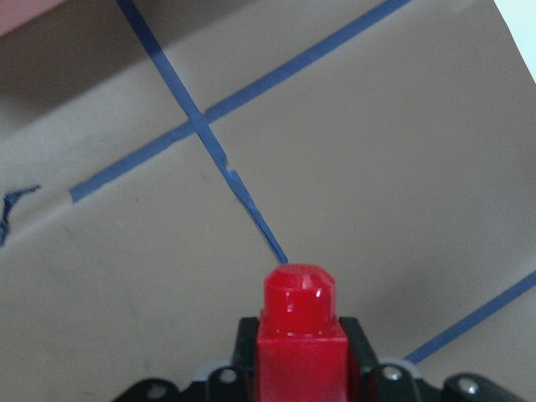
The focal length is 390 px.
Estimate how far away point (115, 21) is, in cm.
26.9
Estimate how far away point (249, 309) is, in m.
0.29
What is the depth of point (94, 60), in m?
0.27
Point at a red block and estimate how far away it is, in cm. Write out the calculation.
Pixel: (302, 341)
Opposite edges: (258, 333), (344, 333)
Size in the image = 344 - 258 = 86 px
Actual size ≈ 3.1 cm
Depth = focal length × actual size / size in the image = 390 × 3.1 / 86 = 14.1 cm
